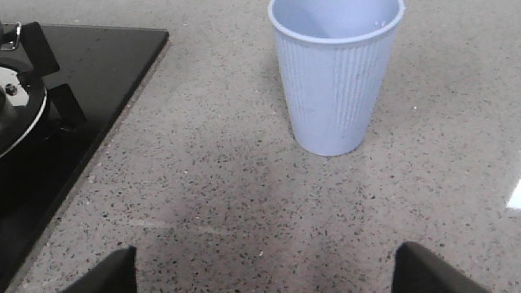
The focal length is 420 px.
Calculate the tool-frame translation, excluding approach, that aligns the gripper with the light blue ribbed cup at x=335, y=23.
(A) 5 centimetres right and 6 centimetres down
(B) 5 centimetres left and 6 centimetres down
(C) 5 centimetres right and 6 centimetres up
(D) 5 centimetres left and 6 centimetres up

(C)

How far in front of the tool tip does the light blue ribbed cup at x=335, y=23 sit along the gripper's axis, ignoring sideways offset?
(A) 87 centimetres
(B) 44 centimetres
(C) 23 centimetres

(C)

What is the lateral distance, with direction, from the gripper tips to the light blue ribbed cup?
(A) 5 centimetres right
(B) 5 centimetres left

(A)

